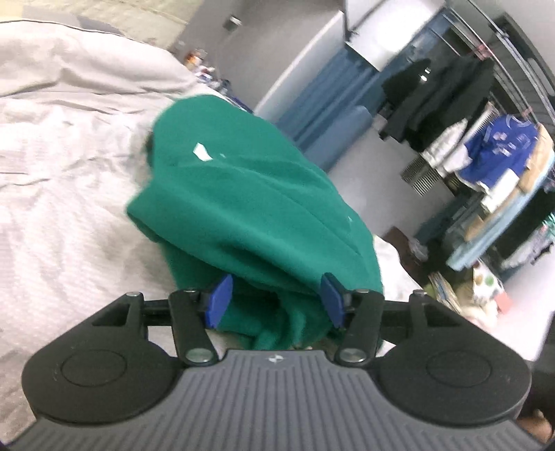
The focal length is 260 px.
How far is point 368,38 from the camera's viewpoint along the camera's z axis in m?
1.652

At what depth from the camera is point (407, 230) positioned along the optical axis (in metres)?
2.417

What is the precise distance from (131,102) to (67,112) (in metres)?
0.204

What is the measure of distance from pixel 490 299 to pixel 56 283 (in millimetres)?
2260

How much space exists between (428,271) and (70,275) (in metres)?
2.176

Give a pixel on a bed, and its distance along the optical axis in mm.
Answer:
(61, 173), 221 mm

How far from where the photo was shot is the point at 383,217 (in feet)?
7.949

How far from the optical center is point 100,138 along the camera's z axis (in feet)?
1.007

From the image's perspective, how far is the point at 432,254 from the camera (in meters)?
1.918

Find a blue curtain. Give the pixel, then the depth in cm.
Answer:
(322,101), 202.3 cm

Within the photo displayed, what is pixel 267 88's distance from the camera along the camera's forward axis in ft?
4.336

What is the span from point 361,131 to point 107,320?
5.703 feet

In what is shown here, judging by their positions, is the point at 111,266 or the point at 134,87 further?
the point at 134,87

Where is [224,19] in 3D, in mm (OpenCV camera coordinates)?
(-278, -1086, 1081)

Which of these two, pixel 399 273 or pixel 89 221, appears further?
pixel 399 273

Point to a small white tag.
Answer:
(202,152)

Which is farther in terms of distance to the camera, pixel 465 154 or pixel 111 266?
pixel 465 154

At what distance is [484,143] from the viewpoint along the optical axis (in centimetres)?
123.6

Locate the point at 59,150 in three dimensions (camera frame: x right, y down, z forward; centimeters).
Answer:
(-26.9, -8.7, 23.0)

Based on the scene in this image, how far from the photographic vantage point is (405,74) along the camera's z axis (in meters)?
1.456
